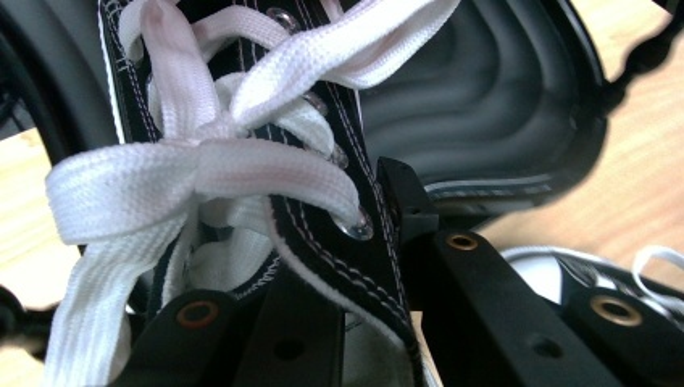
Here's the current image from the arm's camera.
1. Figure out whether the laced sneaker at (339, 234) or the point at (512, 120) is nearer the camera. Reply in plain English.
Comparing how far the point at (512, 120) and the laced sneaker at (339, 234) are from the camera, the nearer is the laced sneaker at (339, 234).
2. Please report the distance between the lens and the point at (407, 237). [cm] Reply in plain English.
The distance from the camera to the point at (407, 237) is 8.5 centimetres.
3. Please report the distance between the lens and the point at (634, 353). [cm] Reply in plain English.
The range from the camera to the point at (634, 353) is 5.1 centimetres.
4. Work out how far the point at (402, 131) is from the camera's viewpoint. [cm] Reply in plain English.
The distance between the lens and the point at (402, 131) is 21.4 centimetres.
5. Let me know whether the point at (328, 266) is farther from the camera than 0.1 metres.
no
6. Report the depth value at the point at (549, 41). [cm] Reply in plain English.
The distance from the camera to the point at (549, 41) is 20.8 centimetres.
